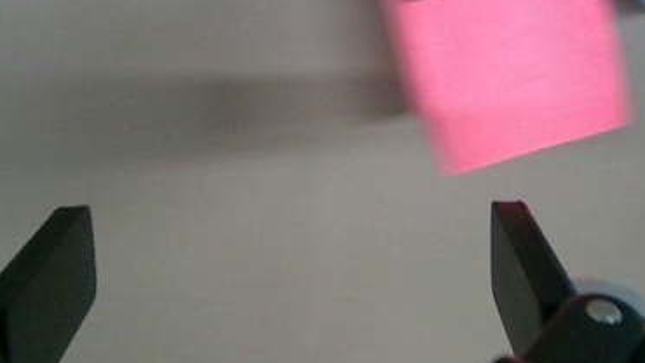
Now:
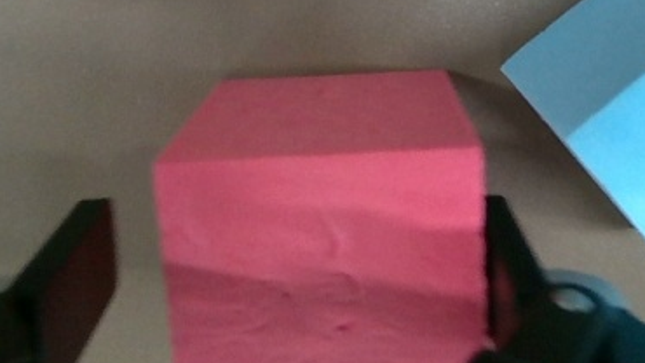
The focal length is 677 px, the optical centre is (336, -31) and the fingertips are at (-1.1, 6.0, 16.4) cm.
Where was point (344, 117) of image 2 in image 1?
out of view
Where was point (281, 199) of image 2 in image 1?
[485, 9]
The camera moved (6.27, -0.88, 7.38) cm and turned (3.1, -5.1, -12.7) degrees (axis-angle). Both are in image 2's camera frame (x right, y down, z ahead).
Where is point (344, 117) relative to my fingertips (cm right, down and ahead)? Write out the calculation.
In image 1: out of view, so can't triangulate
Estimated depth ~ 14.4 cm
Right of the camera = (x - centre x) * depth / focal length = (344 - 336) * 14.4 / 677 = 0.2 cm
Down from the camera = (y - centre y) * depth / focal length = (117 - (-31)) * 14.4 / 677 = 3.1 cm
Offset = (right, down, depth) - fingertips = (0.2, 3.1, 14.4) - (-1.1, 6.0, 16.4) = (1.3, -2.9, -2.0) cm
Between the fingers? no
